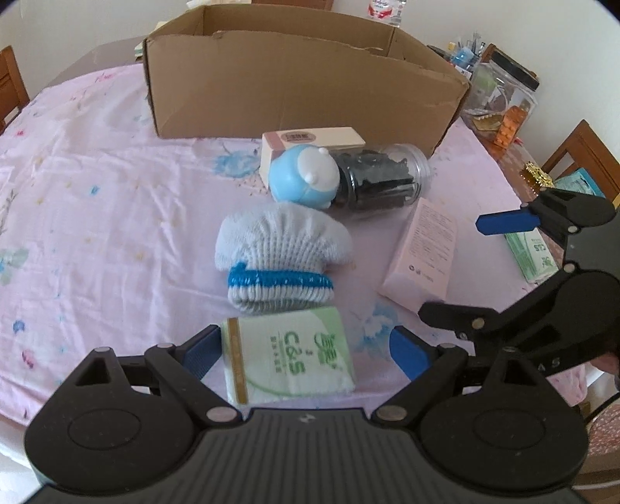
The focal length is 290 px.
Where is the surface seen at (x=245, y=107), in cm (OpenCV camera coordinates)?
(-5.4, -13.4, 22.4)

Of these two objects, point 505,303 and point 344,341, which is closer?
point 344,341

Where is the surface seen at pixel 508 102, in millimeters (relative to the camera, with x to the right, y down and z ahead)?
(319, -249, 321)

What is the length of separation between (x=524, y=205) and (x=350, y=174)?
0.143m

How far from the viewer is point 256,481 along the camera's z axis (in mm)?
40

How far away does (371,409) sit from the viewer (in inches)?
5.73

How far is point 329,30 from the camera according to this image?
0.319 metres

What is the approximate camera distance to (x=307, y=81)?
0.204 metres

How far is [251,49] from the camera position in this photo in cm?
17.5

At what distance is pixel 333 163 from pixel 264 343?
11.9 cm

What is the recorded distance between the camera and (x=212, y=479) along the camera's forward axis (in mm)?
39

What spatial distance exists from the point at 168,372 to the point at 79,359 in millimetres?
113

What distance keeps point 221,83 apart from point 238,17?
8.53 inches

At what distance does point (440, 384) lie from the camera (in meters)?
0.070

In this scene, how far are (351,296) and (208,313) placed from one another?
9.0cm

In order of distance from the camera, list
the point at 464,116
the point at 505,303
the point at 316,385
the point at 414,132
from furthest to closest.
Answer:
1. the point at 464,116
2. the point at 414,132
3. the point at 505,303
4. the point at 316,385

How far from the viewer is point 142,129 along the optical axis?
245 mm

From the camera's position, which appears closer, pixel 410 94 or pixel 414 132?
pixel 410 94

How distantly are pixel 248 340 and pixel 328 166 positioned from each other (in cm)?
11.6

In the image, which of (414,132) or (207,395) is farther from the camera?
(414,132)

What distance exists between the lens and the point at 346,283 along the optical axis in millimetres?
189

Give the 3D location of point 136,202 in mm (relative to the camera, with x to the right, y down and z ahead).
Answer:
(-133, -45, 195)

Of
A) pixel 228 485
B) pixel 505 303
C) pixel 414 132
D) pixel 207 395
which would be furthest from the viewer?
pixel 414 132
